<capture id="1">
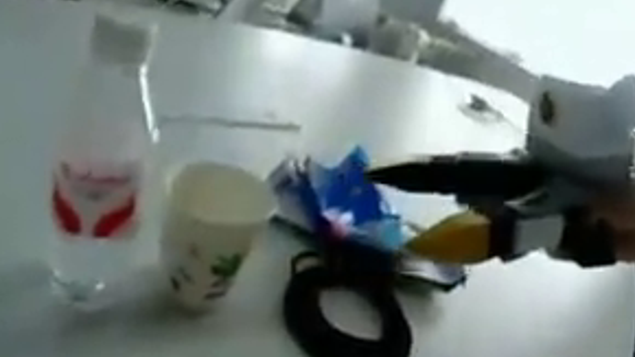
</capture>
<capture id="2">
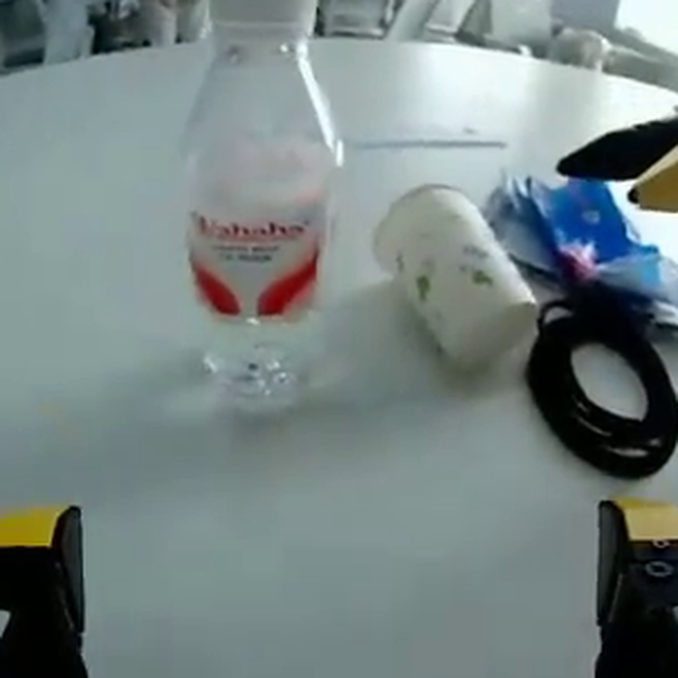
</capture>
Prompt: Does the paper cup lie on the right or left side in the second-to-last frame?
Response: left

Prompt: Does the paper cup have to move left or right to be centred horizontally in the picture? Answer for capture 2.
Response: left

